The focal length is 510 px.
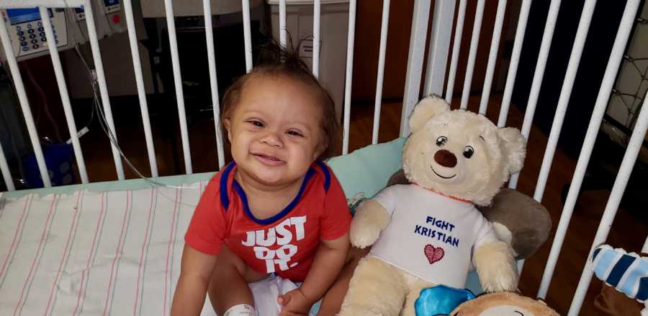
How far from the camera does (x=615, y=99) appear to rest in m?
2.03

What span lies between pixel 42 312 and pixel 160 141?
149 centimetres

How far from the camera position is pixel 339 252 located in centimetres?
99

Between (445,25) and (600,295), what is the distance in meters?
0.68

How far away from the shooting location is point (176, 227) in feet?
4.04

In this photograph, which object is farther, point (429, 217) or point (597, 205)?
point (597, 205)

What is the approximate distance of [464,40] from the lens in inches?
109

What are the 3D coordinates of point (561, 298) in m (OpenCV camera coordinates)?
(0.74, 0.44, 1.60)

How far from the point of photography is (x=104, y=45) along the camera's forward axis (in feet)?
8.27

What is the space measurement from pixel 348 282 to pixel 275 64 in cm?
44

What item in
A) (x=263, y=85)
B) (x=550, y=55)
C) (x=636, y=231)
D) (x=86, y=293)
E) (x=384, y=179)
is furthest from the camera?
(x=550, y=55)

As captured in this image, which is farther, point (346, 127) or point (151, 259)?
point (346, 127)

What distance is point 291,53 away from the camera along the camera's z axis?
0.90 metres

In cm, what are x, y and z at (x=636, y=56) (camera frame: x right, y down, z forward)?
(117, -38, 192)

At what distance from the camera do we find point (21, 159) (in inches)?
62.9

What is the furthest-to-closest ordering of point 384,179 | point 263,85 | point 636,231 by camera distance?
1. point 636,231
2. point 384,179
3. point 263,85

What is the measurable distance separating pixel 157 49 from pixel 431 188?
4.67 feet

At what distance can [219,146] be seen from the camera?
132cm

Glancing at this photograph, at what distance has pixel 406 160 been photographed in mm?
1046

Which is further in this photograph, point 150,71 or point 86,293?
point 150,71

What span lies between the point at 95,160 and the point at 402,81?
5.38ft

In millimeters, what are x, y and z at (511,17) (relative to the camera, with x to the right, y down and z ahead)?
(1040, -776, 2852)

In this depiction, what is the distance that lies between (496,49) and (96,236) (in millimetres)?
1004
